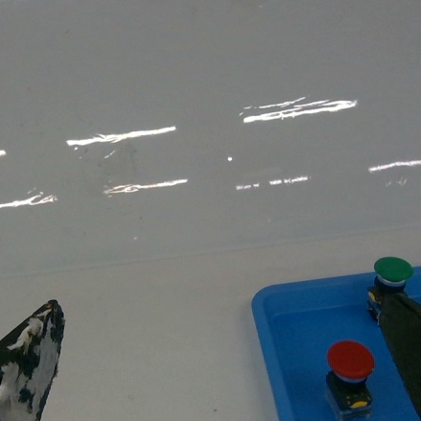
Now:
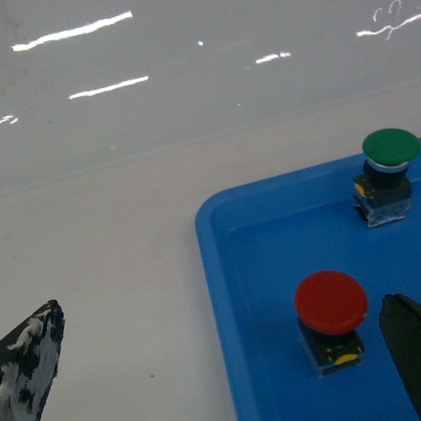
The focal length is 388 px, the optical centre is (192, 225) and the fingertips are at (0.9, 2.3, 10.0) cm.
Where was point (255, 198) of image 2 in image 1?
[296, 294]
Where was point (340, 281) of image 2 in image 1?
[357, 346]
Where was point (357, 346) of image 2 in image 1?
[367, 396]
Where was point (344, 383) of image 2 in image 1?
out of view
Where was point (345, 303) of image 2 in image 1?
[360, 359]
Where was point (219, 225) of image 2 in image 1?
[268, 309]
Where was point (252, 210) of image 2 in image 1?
[293, 302]
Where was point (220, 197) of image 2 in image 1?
[270, 289]
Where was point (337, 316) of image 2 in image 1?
[355, 367]
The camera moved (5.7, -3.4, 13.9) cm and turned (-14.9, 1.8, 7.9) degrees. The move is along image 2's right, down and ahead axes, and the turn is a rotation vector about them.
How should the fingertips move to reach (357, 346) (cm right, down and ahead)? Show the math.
Same point in image 1: (367, 396)
Lens distortion: small
With the camera's turn undone = (367, 396) rotated by (14.9, -1.8, -7.9) degrees = (355, 262)
Disparity in y = 262 − 346 = -84 px
Pixels from centre = 262 − 225 = 37 px
Depth = (focal length × move down − pixels from centre × move ahead) ÷ disparity = (388 × (-3.4) − 37 × 13.9) ÷ (-84) = (-1319.2 − 514.3) ÷ (-84) = -1833.5 ÷ (-84) = 21.8 cm
Right of the camera = (x − centre x) × depth ÷ focal length = (357 − 192) × 21.8 ÷ 388 = 9.3 cm
Down from the camera = (y − centre y) × depth ÷ focal length = (346 − 225) × 21.8 ÷ 388 = 6.8 cm
Offset = (right, down, depth) − fingertips = (9.3, 6.8, 21.8) − (0.9, 2.3, 10.0) = (8.4, 4.5, 11.8) cm
Between the fingers? no
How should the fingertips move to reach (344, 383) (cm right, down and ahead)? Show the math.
Same point in image 1: out of view, so can't triangulate
Estimated depth ≈ 24.7 cm
Right of the camera = (x − centre x) × depth ÷ focal length = (344 − 192) × 24.7 ÷ 388 = 9.7 cm
Down from the camera = (y − centre y) × depth ÷ focal length = (383 − 225) × 24.7 ÷ 388 = 10.1 cm
Offset = (right, down, depth) − fingertips = (9.7, 10.1, 24.7) − (0.9, 2.3, 10.0) = (8.8, 7.8, 14.7) cm
Between the fingers? no
